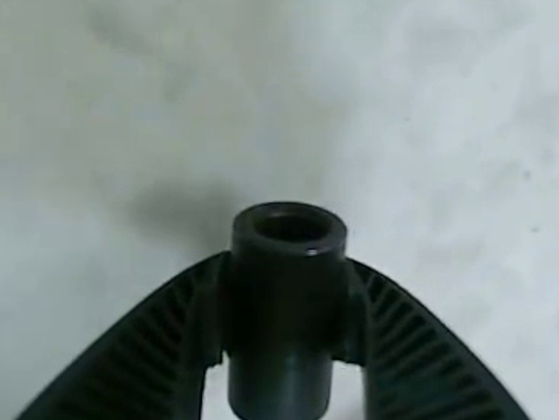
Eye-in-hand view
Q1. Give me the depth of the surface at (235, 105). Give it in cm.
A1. 13.6 centimetres

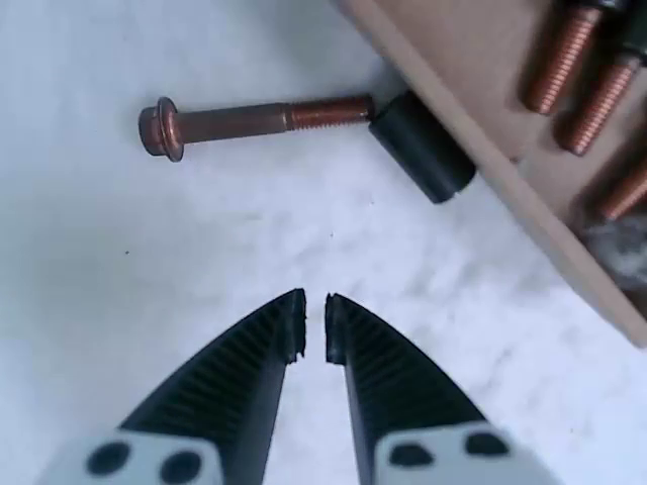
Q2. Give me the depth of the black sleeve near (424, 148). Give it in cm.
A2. 14.4 centimetres

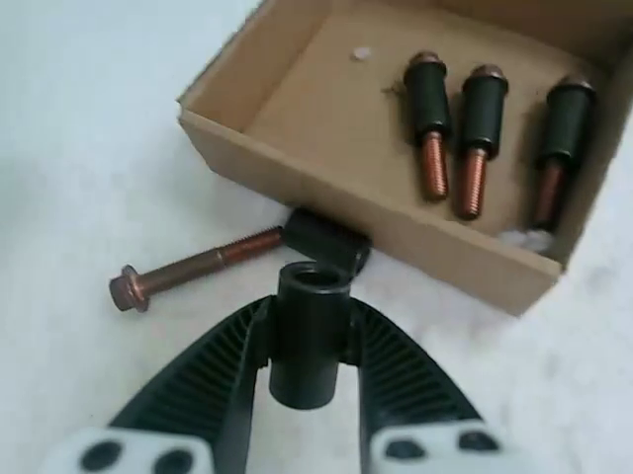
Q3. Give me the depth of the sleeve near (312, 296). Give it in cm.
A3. 11.2 centimetres

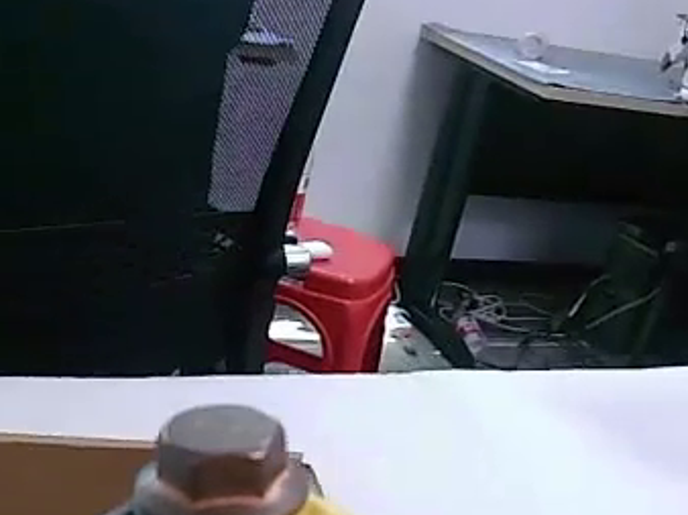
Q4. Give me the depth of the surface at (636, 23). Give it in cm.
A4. 241.9 centimetres

